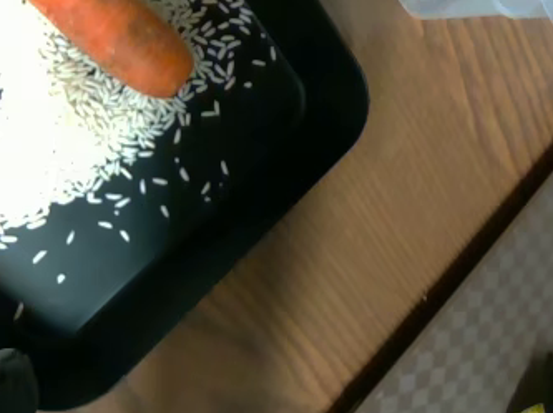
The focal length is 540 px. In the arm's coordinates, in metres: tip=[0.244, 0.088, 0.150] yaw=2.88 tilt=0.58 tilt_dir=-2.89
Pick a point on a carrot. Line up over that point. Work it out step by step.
Carrot: at (90, 4)
Going straight down, the gripper lands at: (106, 205)
Error right in the picture ~ -0.008 m
Error up in the picture ~ 0.079 m
Picture right, in the arm's axes = (cos(yaw), sin(yaw)) = (cos(2.88), sin(2.88)) = (-0.966, 0.259)
Picture up, in the arm's axes = (-sin(yaw), cos(yaw)) = (-0.259, -0.966)
Move = error right * picture right + error up * picture up = -0.008 * (-0.966, 0.259) + 0.079 * (-0.259, -0.966) = (-0.013, -0.078) m
Target = tip + move = (0.244, 0.088) + (-0.013, -0.078) = (0.231, 0.010) m
Distance to move = sqrt((-0.013)**2 + (-0.078)**2) = 0.079 m
Lined up before the move (within 0.02 m)? 0.079 >= 0.02, so no
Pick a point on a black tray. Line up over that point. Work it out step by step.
Black tray: at (90, 327)
Going straight down, the gripper lands at: (106, 205)
Error right in the picture ~ -0.010 m
Error up in the picture ~ -0.052 m
Picture right, in the arm's axes = (cos(yaw), sin(yaw)) = (cos(2.88), sin(2.88)) = (-0.966, 0.259)
Picture up, in the arm's axes = (-sin(yaw), cos(yaw)) = (-0.259, -0.966)
Move = error right * picture right + error up * picture up = -0.010 * (-0.966, 0.259) + (-0.052) * (-0.259, -0.966) = (0.023, 0.048) m
Target = tip + move = (0.244, 0.088) + (0.023, 0.048) = (0.267, 0.136) m
Distance to move = sqrt(0.023**2 + 0.048**2) = 0.053 m
Lined up before the move (within 0.02 m)? 0.053 >= 0.02, so no
